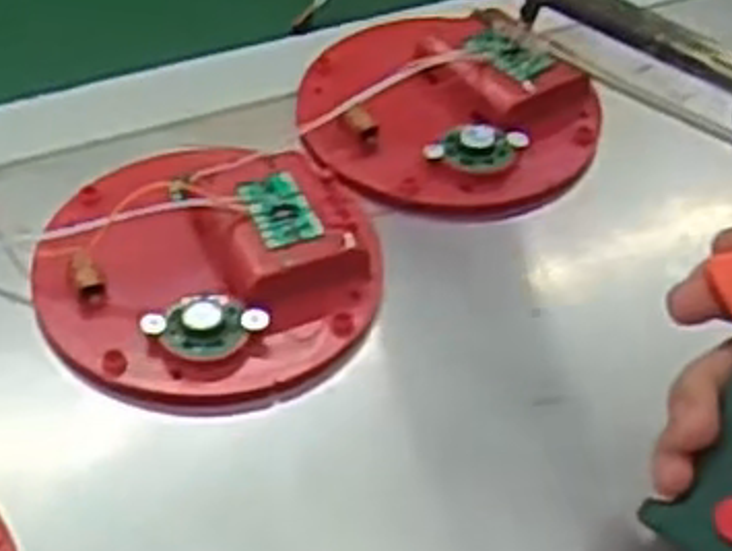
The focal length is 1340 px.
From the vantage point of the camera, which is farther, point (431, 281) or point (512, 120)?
point (512, 120)

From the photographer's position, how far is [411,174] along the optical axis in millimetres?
524

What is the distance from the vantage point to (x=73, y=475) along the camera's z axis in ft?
1.404

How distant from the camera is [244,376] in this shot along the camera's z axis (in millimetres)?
451

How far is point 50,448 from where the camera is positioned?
437 mm

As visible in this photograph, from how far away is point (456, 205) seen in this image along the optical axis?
1.682 ft

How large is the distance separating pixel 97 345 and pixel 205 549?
0.280 feet

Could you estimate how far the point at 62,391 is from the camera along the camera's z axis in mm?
455

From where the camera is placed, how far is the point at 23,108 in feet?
1.817

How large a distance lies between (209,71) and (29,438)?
20.4 cm

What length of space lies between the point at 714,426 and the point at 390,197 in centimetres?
18.3

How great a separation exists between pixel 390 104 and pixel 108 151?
0.116m

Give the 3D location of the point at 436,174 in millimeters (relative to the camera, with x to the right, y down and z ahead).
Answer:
(27, -39, 524)

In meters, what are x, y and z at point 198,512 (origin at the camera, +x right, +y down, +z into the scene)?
(-0.051, 0.073, 0.417)

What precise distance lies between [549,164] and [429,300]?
9.1 centimetres

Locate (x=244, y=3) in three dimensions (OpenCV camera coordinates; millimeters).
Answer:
(-59, -132, 645)

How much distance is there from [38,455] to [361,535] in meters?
0.109

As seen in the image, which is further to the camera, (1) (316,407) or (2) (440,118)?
(2) (440,118)

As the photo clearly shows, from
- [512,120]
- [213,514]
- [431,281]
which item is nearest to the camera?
[213,514]

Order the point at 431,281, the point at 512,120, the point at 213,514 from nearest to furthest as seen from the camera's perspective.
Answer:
the point at 213,514 → the point at 431,281 → the point at 512,120

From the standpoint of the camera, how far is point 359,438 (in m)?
0.443

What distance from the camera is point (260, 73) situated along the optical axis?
577mm

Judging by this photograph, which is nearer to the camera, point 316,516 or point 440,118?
point 316,516
